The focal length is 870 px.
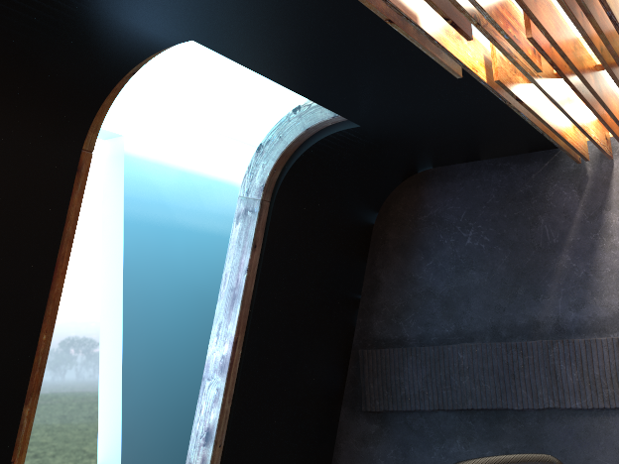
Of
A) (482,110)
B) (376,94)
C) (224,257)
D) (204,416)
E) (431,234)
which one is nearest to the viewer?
(376,94)

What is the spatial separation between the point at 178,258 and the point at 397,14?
3621 millimetres

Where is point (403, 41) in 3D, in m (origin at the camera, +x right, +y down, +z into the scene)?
(0.43, -0.87, 3.93)

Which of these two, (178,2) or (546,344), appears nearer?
(178,2)

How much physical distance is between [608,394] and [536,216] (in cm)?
126

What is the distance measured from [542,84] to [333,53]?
1.11 metres

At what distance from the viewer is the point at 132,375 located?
6.04 metres

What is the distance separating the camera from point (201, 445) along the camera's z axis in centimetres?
548

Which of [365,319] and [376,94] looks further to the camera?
[365,319]

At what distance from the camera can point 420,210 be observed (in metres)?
6.74

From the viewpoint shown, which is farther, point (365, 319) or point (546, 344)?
point (365, 319)

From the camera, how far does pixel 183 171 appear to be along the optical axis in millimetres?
6794

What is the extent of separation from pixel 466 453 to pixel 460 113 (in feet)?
8.39

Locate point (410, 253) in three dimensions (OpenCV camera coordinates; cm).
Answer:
(77, 15, 674)

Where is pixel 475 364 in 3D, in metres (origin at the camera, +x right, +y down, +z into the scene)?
(1.18, 0.93, 6.39)

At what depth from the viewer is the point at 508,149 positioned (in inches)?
245

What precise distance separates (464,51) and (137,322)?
323 cm

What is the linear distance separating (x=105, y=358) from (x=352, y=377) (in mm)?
1921

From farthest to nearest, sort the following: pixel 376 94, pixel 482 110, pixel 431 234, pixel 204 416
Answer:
pixel 431 234 > pixel 204 416 > pixel 482 110 > pixel 376 94

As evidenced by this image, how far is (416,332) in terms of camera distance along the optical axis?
6.65m

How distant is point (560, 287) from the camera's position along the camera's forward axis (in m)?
6.19

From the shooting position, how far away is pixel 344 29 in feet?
12.3

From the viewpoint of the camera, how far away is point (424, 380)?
6561 millimetres
